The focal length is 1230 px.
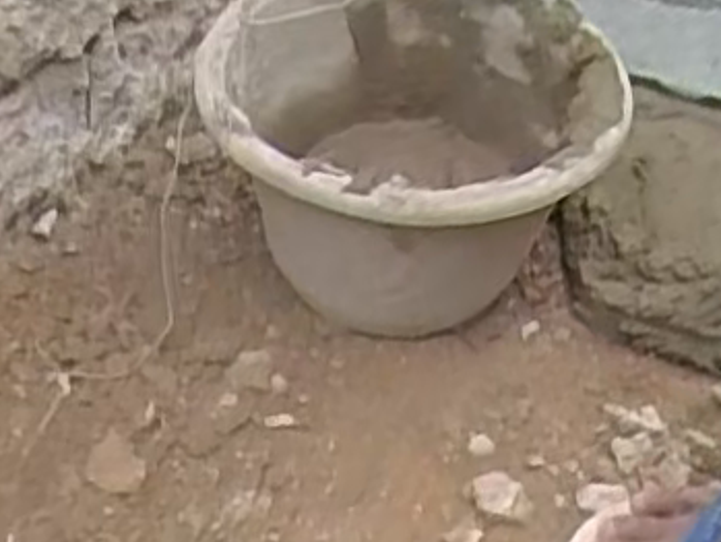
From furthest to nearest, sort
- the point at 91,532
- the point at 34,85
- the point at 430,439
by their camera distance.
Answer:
the point at 34,85, the point at 430,439, the point at 91,532

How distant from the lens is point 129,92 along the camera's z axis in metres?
0.955

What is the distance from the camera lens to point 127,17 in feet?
3.095

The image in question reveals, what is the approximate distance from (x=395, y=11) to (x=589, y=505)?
0.394 metres

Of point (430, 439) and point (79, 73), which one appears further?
point (79, 73)

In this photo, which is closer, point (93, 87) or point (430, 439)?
point (430, 439)

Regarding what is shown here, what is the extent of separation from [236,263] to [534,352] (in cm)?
22.5

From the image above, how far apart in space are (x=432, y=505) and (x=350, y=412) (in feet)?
0.315

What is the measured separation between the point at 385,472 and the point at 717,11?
0.587m

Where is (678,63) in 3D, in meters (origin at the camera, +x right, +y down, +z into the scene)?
(0.269, -0.175, 1.036)

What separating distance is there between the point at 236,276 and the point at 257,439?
0.167 metres

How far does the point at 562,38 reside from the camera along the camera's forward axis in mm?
841

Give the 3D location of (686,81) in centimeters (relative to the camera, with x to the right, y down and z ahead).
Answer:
(27.1, -15.7, 101.7)

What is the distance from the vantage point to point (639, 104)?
1.002 metres

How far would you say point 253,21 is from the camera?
0.837 m

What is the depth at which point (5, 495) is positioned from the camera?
28.05 inches

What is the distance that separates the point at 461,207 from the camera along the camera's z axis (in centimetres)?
69.0

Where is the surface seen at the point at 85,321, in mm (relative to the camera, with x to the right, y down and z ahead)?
(-183, 34, 827)

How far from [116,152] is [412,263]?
0.996 feet

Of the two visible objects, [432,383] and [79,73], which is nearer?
[432,383]

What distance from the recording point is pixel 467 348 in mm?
829

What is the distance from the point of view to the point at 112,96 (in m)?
0.935

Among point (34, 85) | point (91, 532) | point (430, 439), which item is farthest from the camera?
point (34, 85)
